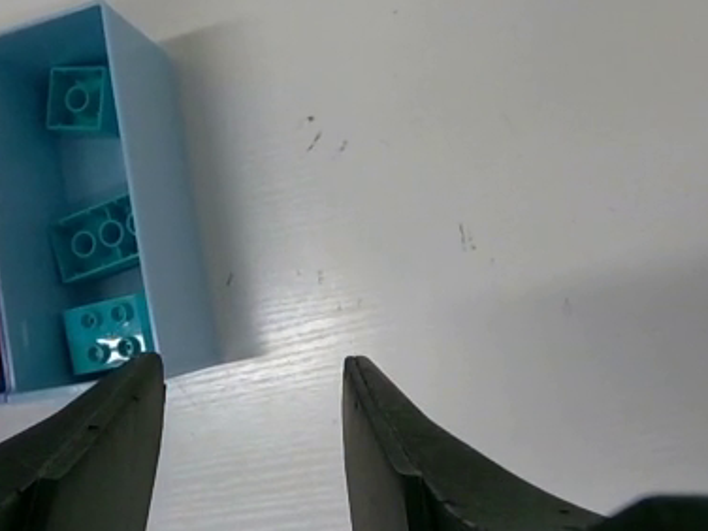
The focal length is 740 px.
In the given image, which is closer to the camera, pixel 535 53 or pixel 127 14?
pixel 535 53

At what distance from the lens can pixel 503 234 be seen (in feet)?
1.14

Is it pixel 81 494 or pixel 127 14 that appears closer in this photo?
pixel 81 494

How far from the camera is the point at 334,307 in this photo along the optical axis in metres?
0.36

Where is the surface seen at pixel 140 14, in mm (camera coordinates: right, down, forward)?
(-114, -134, 385)

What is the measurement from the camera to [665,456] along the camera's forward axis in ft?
1.09

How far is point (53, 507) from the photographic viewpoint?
0.08 m

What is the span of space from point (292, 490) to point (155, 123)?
0.619 feet

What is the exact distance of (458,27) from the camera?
356 mm

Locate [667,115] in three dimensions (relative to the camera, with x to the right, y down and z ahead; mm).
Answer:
(136, -65, 338)

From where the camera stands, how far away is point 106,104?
36.1 cm

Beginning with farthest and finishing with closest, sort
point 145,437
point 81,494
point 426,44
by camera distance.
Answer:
point 426,44, point 145,437, point 81,494

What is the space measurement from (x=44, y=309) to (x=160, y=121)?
0.350ft

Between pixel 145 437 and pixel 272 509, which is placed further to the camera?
pixel 272 509

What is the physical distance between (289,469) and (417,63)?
20.6 centimetres

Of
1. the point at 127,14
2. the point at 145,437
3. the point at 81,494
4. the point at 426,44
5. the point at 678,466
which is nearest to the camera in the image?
the point at 81,494

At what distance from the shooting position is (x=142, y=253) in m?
0.30

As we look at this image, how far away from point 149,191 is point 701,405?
0.26 metres

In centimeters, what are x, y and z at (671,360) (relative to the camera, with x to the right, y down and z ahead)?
(13.6, 4.1, 33.3)

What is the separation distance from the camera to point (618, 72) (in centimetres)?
34.3

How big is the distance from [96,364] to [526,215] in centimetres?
20.9

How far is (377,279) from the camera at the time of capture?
1.169 ft
